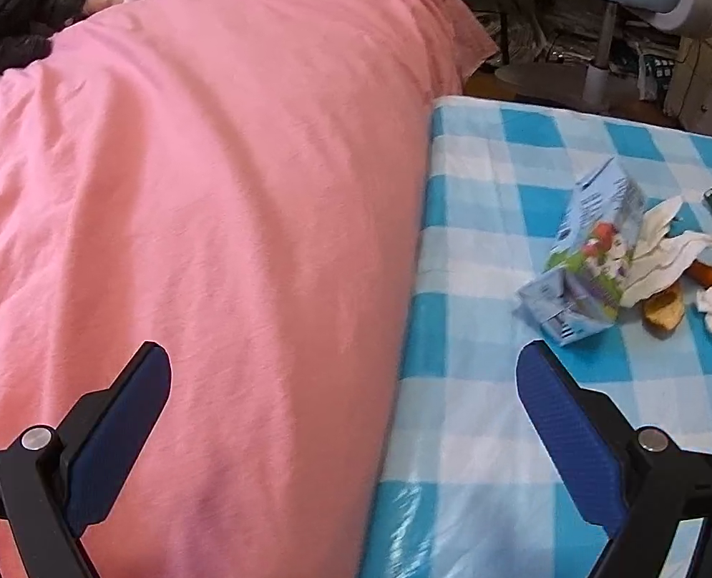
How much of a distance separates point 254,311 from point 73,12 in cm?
71.7

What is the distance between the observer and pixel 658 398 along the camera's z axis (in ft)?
0.676

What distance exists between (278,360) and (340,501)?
0.066 meters

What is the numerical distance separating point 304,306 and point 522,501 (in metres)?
0.141

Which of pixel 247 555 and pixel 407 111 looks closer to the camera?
pixel 247 555

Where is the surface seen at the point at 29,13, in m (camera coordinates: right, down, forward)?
(-0.564, -0.448, 0.488)

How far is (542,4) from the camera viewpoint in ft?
4.145

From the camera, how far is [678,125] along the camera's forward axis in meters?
1.107

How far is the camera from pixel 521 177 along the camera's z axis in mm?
324

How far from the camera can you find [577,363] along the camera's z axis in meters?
0.227

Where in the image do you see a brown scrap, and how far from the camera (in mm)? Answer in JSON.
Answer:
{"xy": [663, 310], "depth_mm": 230}

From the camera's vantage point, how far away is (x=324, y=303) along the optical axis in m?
0.211

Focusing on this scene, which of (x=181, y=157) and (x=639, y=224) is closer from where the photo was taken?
(x=639, y=224)

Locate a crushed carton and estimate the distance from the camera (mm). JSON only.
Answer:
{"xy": [592, 260], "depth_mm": 202}

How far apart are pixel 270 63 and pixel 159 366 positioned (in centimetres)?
32.5

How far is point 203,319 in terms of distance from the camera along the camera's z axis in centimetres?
19.5

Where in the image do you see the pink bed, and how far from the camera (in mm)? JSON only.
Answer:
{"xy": [116, 217], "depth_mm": 232}

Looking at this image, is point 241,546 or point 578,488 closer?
point 578,488

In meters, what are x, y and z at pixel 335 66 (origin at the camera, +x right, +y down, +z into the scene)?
(-0.017, -0.191, 0.346)

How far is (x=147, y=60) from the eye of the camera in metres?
0.362
